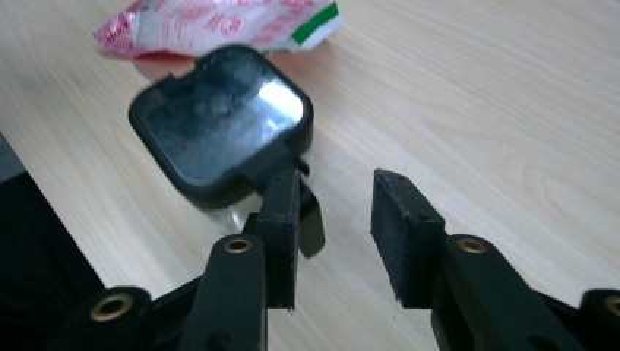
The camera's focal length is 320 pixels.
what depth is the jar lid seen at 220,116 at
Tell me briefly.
14.8 centimeters, roughly.

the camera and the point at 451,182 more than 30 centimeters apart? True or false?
false

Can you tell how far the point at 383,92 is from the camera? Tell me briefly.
Close to 26.5 centimeters.

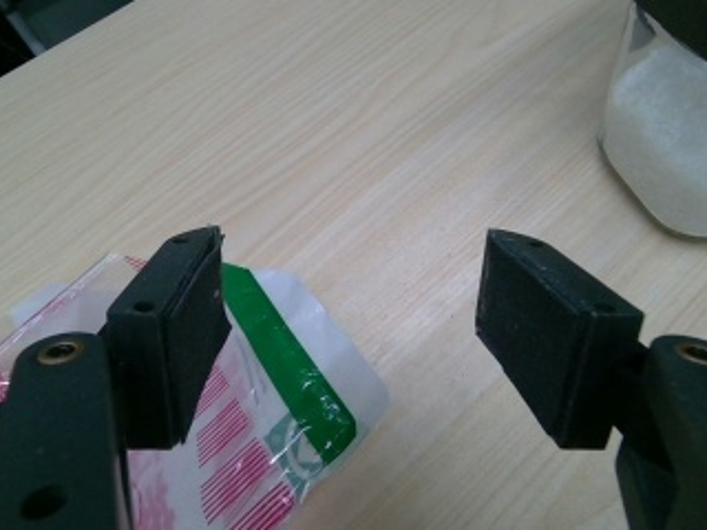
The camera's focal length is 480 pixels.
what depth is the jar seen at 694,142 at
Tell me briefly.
16.4 centimeters, roughly.

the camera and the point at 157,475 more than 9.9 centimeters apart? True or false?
true

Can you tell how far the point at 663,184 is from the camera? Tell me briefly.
Close to 17.8 centimeters.

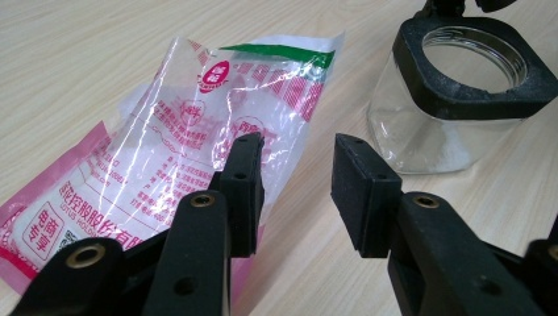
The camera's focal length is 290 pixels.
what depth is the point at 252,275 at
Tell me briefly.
17.4 centimeters, roughly.

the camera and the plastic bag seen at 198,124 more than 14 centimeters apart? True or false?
true

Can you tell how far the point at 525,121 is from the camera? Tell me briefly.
Close to 24.5 centimeters.

